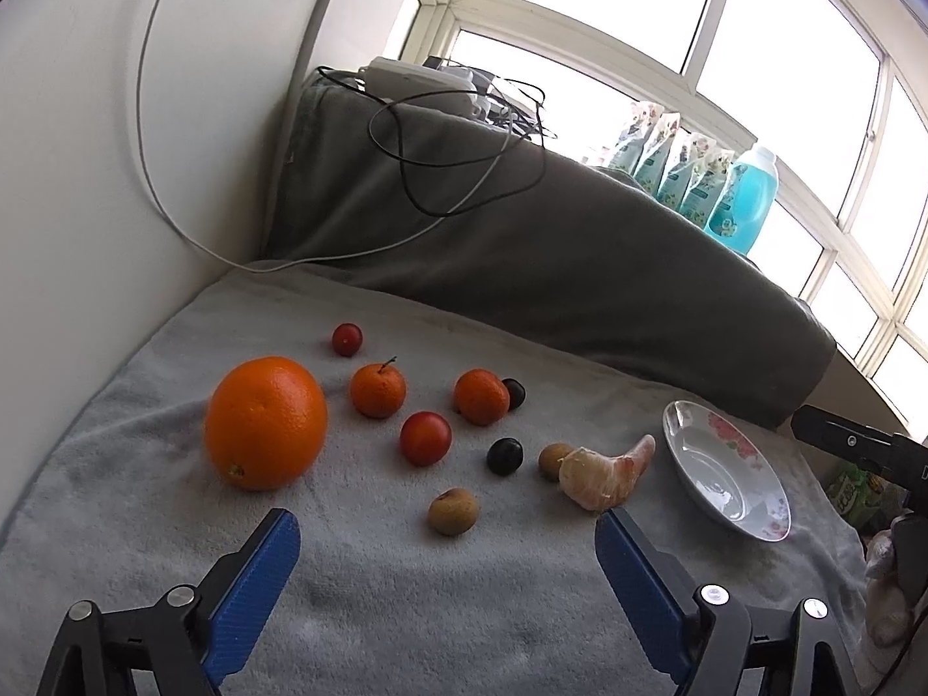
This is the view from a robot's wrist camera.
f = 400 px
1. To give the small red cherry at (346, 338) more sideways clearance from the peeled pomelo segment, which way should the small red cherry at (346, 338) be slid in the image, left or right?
left
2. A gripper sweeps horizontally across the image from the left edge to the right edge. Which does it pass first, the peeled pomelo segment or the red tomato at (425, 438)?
the red tomato
